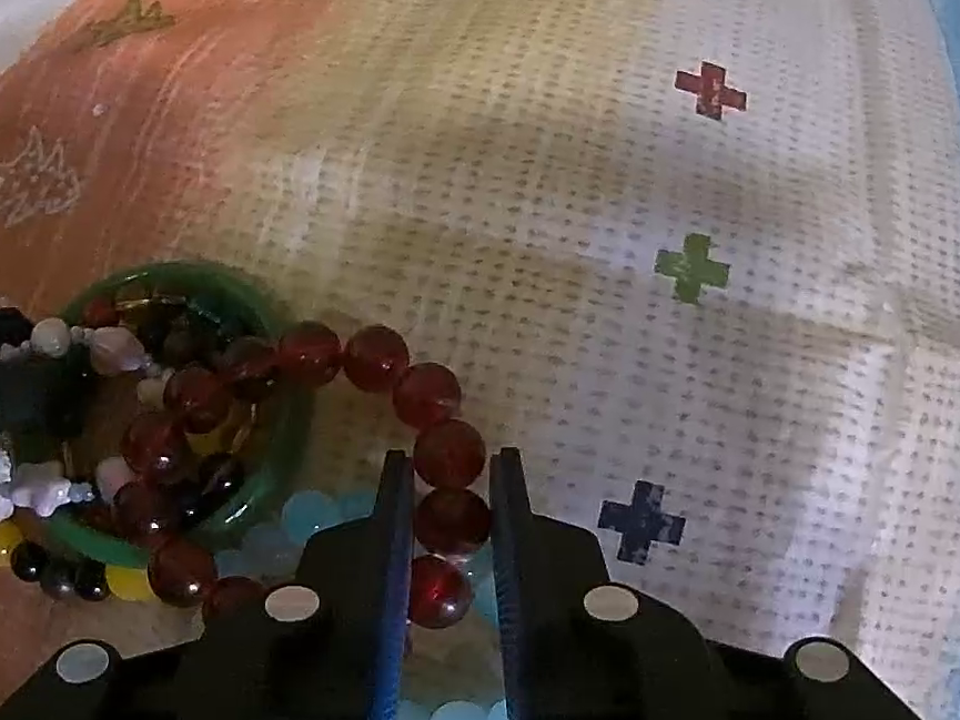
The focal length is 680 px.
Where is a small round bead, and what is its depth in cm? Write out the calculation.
Position in the image: (448, 450)
Endpoints: (448, 418), (448, 487)
Apparent span = 487 − 418 = 69 px
Physical span ≈ 1.3 cm
Distance = focal length × physical span / apparent span = 680 × 1.3 / 69 = 12.8 cm
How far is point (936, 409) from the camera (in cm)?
12.9
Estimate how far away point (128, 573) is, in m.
0.13
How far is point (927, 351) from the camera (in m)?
0.14
